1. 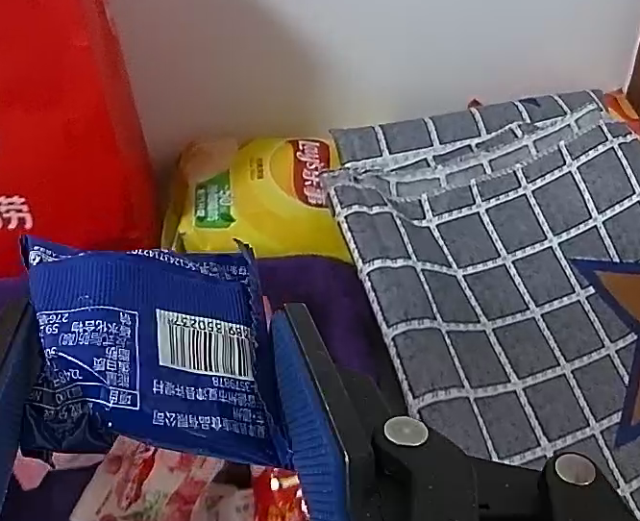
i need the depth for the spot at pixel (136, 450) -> 29.3 cm.
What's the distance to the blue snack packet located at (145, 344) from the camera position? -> 10.6 cm.
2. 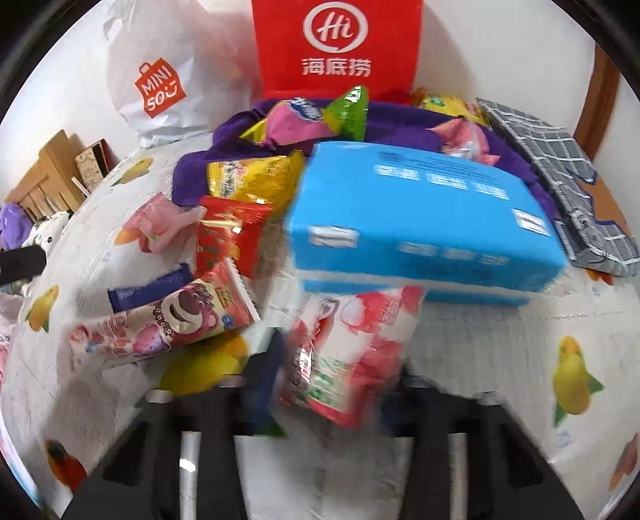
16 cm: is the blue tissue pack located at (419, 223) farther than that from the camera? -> No.
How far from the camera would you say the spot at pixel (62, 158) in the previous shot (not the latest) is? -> 29.8 cm.
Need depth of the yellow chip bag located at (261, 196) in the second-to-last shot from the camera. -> 40.2 cm.
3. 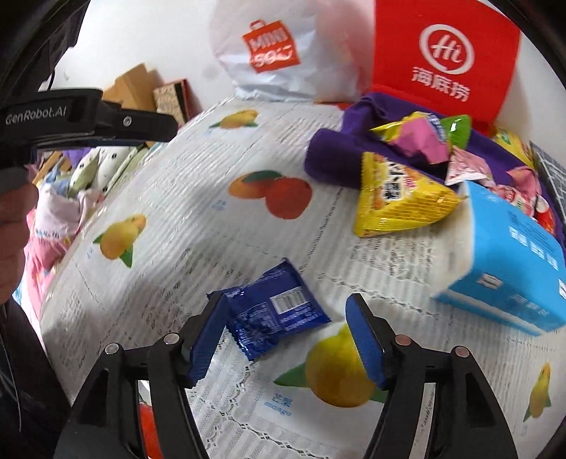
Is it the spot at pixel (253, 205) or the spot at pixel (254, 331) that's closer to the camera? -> The spot at pixel (254, 331).
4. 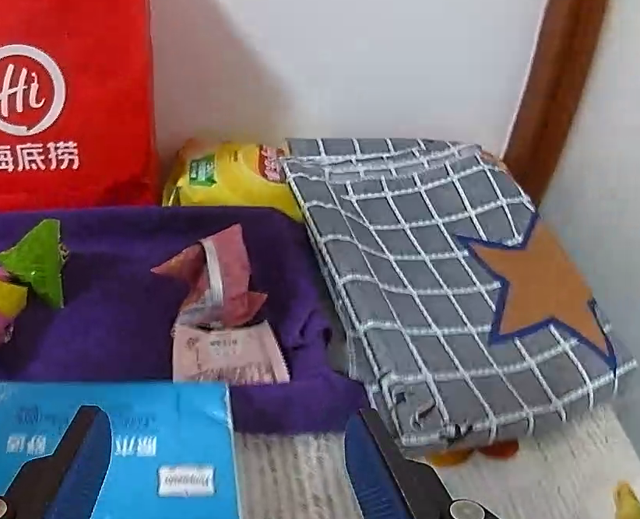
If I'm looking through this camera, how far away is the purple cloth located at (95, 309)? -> 34.3 cm.
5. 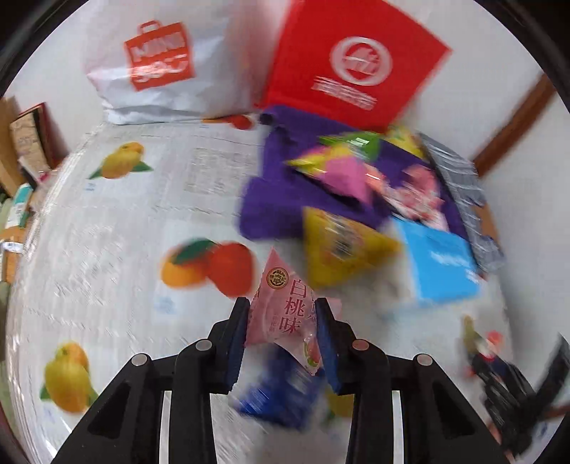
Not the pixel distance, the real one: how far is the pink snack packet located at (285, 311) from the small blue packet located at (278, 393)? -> 6.6 cm.
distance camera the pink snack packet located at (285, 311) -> 11.5 cm.
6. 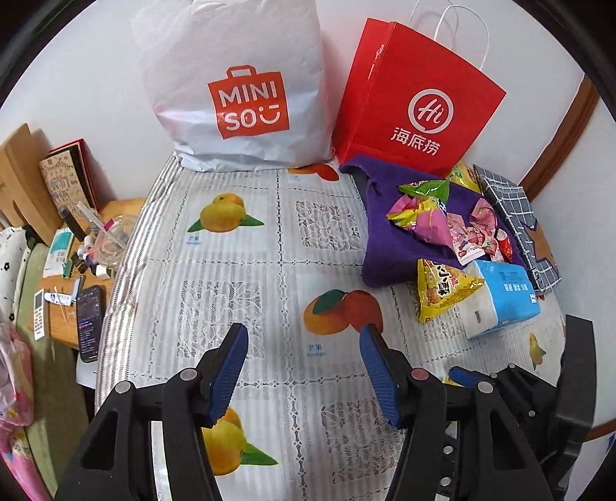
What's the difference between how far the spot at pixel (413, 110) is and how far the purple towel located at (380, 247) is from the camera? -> 4.4 cm.
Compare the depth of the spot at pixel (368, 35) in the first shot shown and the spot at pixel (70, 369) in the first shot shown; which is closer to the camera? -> The spot at pixel (70, 369) in the first shot shown.
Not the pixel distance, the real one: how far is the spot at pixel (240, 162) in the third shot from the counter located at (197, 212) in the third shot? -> 7.9 cm.
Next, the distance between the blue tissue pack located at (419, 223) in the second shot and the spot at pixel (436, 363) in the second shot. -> 7.5 cm.
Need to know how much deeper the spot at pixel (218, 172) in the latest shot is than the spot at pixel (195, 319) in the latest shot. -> 11.6 cm.
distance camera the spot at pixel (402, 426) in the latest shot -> 6.1 cm.
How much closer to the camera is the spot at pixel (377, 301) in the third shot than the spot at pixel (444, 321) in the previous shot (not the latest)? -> 8.4 cm.
